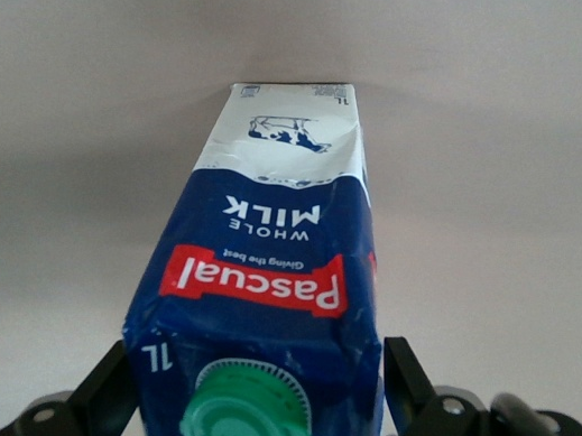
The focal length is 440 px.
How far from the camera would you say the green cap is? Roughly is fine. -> about 0.10 m
